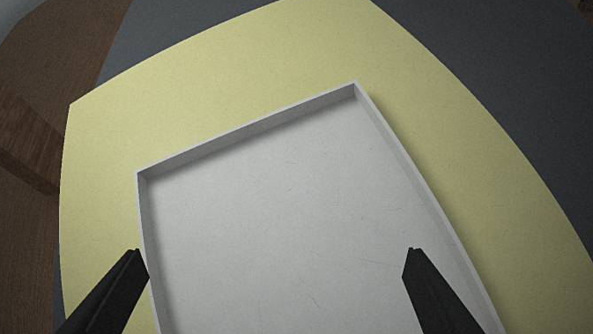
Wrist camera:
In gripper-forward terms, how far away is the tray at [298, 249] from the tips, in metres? 0.086
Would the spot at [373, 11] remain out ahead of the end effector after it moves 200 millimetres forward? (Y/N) Y
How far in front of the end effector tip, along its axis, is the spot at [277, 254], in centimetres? 8.6
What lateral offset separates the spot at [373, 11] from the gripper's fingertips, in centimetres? right 10.9
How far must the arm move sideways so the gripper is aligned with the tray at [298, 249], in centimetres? right 1.2
